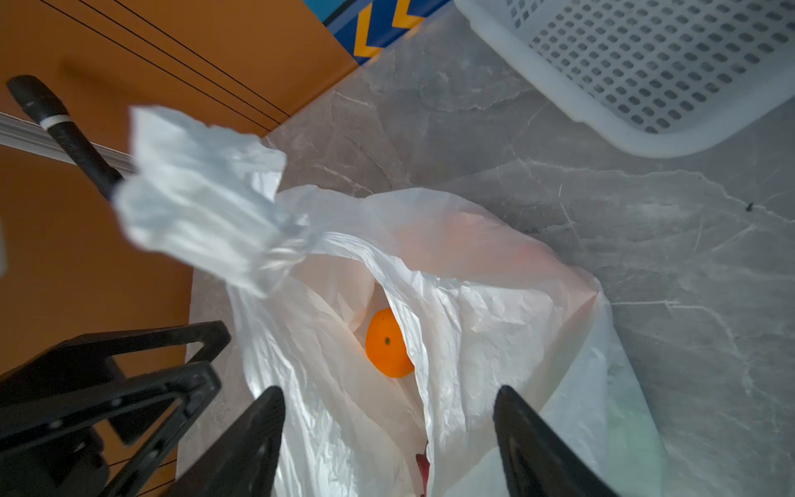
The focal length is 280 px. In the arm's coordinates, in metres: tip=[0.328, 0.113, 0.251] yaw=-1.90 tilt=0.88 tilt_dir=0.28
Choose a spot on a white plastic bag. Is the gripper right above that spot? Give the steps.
White plastic bag: at (503, 316)
Where the gripper would land: (479, 354)
Offset right in the image ≈ 0.016 m
Offset up in the image ≈ 0.022 m
Image right, in the arm's axes = (cos(yaw), sin(yaw)) = (cos(-1.90), sin(-1.90)) = (-0.323, -0.946)
Image up, in the arm's axes = (-sin(yaw), cos(yaw)) = (0.946, -0.323)
Move = offset right × image right + offset up × image up = 0.016 × (-0.323, -0.946) + 0.022 × (0.946, -0.323) = (0.016, -0.022) m
New position = tip + move = (0.328, 0.113) + (0.016, -0.022) = (0.344, 0.091) m
Distance to move = √(0.016² + (-0.022)²) = 0.027 m
Lined up (within 0.02 m)? 0.027 ≥ 0.02, so no
